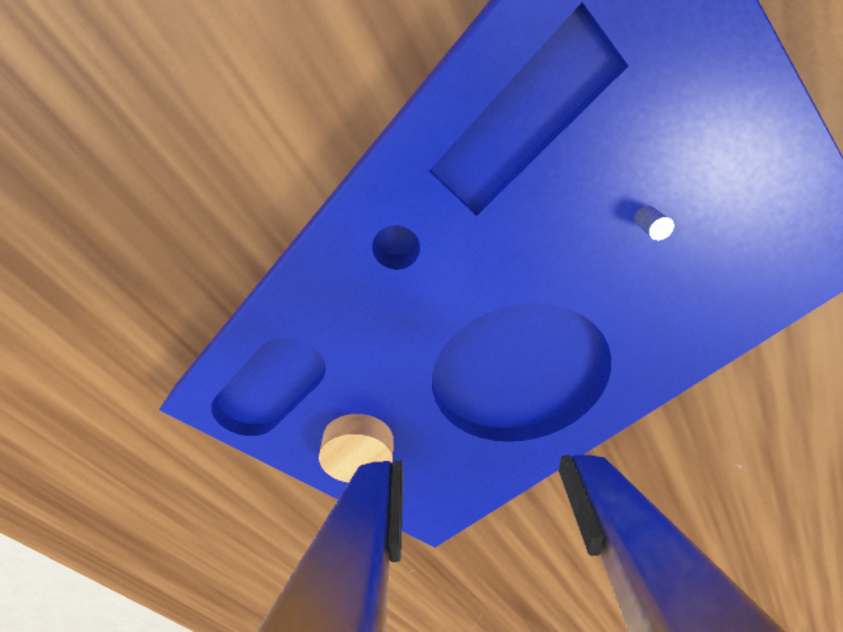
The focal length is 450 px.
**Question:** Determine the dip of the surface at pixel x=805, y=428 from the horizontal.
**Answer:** 0°

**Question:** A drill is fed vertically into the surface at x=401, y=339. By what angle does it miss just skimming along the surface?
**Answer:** 90°

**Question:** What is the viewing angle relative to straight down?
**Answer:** 33°

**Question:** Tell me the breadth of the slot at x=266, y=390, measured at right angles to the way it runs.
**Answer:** 2 cm

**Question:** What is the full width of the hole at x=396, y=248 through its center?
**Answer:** 1 cm

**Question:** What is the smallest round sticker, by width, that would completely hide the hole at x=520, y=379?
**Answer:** 5 cm

